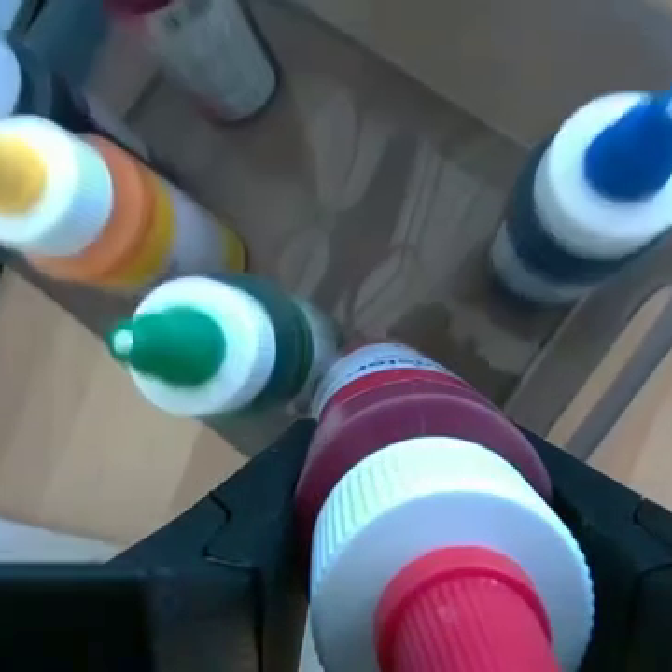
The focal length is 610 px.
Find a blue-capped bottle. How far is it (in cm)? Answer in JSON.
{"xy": [609, 185], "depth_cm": 10.5}
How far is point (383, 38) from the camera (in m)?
0.22
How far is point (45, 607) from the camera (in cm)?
3.5
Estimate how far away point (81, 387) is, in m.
0.22
